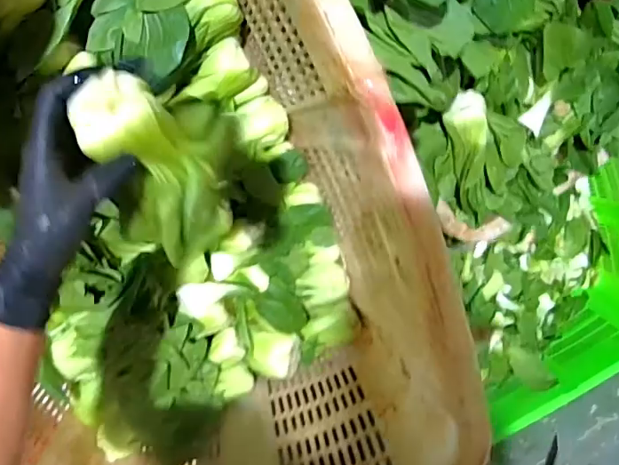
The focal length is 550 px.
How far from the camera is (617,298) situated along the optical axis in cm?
116.9

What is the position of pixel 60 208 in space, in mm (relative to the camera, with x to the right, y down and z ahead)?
(-140, -16, 288)

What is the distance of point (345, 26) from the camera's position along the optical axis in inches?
13.53

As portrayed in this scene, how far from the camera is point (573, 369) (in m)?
1.069

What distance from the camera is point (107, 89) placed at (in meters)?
0.277

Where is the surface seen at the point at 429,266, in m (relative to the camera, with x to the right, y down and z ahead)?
(0.086, 0.023, 0.386)

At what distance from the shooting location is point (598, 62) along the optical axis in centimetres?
70.7

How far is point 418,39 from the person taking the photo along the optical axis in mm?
457

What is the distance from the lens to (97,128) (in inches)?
10.64

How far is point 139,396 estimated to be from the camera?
2.020ft

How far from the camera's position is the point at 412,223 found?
37.6 cm
